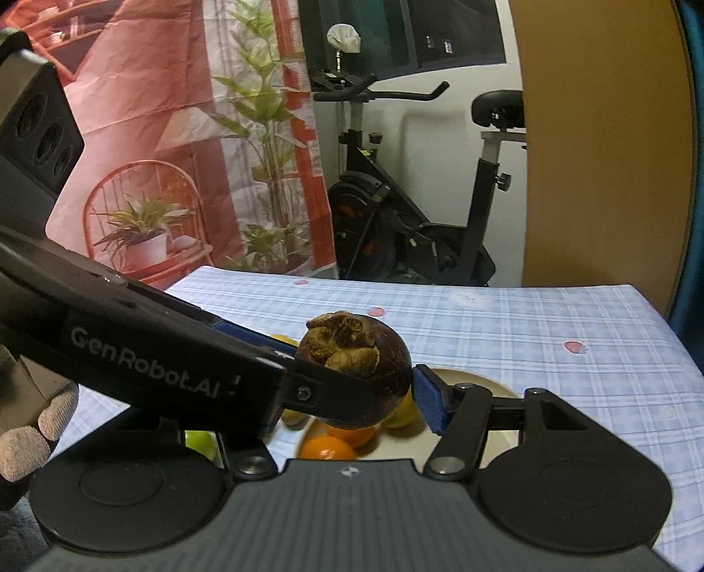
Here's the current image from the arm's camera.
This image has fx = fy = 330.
What distance is the point at <253, 133> from the camera at? Answer: 99.8 centimetres
Can you tell how far the point at <440, 354> is from the camera? Answer: 35.1 centimetres
What's the length of the vector from the point at <595, 219> to the point at <298, 301>? Answer: 50.8 centimetres
Depth estimate for the point at <70, 366>, please. Answer: 4.8 centimetres
Which sits in front relative to the camera, the point at <595, 219> or the point at <239, 80>? Answer: the point at <595, 219>
